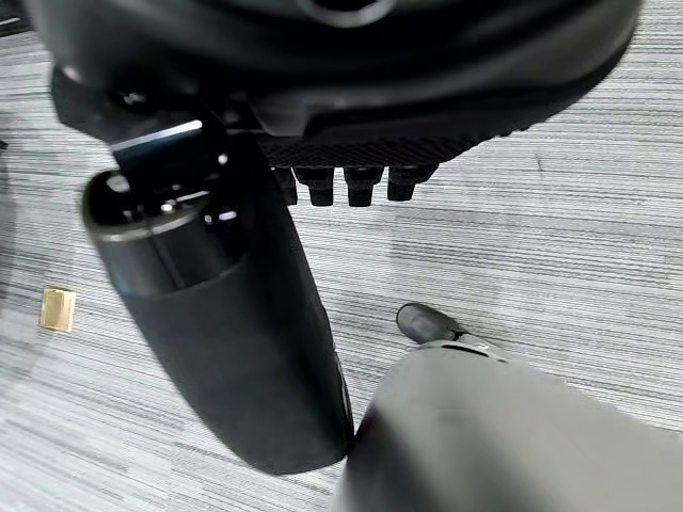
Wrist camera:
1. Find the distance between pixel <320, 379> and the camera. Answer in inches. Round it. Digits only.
3
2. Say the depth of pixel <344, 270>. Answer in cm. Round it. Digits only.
64
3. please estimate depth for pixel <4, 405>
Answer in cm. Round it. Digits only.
86
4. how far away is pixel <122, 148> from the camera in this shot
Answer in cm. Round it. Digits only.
6
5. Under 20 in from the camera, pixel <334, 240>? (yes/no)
no
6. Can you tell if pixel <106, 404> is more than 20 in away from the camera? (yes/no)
yes
